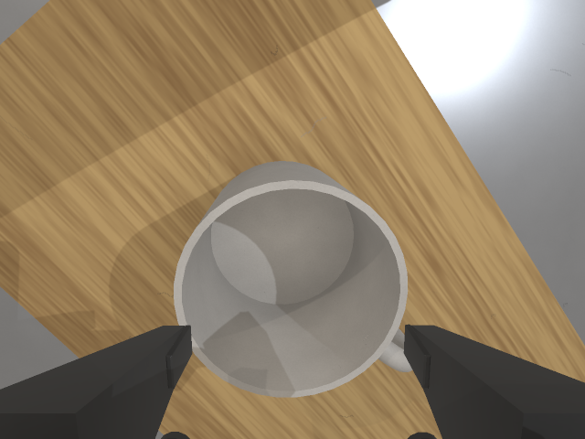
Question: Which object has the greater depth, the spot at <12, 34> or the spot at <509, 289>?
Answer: the spot at <509, 289>

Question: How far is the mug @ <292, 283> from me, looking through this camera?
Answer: about 0.223 m

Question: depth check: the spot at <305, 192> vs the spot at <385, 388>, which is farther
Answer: the spot at <385, 388>

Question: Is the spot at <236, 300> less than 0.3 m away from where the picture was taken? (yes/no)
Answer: yes

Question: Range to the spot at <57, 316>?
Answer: about 0.221 m

